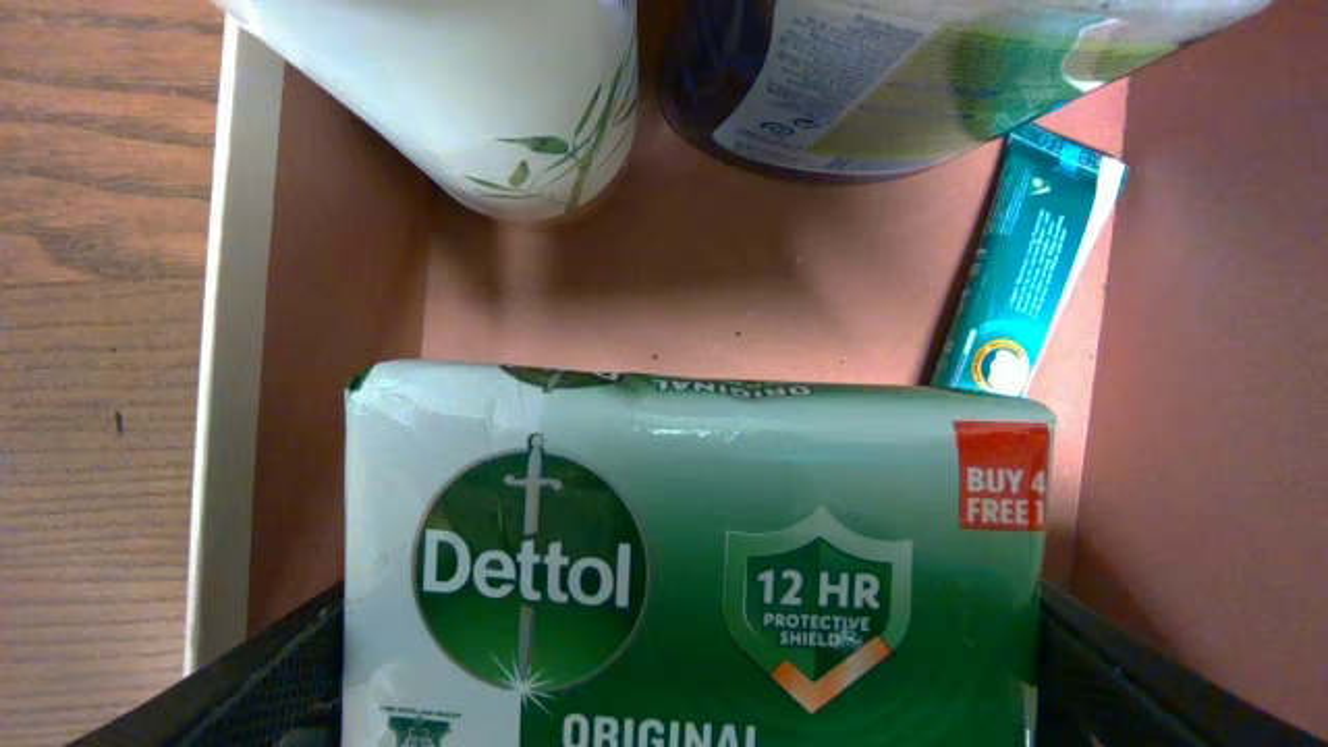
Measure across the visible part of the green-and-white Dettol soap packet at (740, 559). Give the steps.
True span ≈ 7.8 cm
Edge pixels: (347, 554), (1038, 563)
Apparent span = √((1038 − 347)² + (563 − 554)²) = 691 px
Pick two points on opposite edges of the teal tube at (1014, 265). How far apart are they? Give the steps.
True span ≈ 2.6 cm
Edge pixels: (978, 254), (1073, 284)
Apparent span = √((1073 − 978)² + (284 − 254)²) = 100 px
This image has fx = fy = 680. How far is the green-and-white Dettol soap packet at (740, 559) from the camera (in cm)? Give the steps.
Depth = focal length × true span / apparent span = 680 × 7.8 / 691 = 7.7 cm
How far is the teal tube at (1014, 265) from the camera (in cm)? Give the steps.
Depth = focal length × true span / apparent span = 680 × 2.6 / 100 = 17.7 cm
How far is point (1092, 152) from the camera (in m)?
0.180
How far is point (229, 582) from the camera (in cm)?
9.2
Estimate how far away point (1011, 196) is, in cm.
17.7
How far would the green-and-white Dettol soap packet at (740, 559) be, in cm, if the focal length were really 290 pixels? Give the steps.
Depth = focal length × true span / apparent span = 290 × 7.8 / 691 = 3.3 cm
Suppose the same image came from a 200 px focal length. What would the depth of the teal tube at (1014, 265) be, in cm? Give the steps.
Depth = focal length × true span / apparent span = 200 × 2.6 / 100 = 5.2 cm
